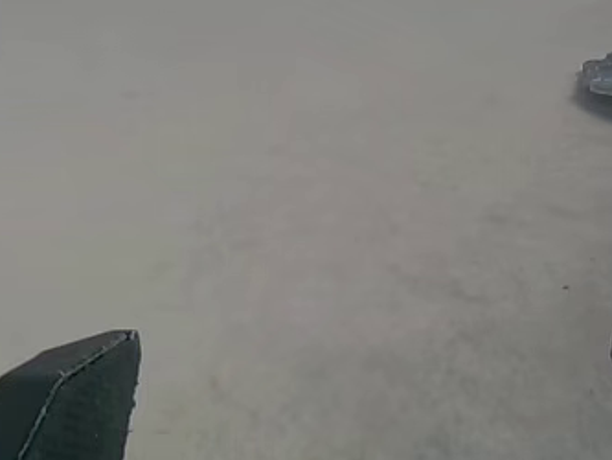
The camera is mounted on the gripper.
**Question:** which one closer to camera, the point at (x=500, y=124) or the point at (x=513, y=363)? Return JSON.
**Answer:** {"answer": "point at (x=513, y=363)"}

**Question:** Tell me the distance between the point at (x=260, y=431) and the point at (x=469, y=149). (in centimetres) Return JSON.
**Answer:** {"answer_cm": 15.8}

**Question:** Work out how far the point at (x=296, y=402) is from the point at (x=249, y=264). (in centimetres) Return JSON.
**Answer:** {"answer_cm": 6.2}

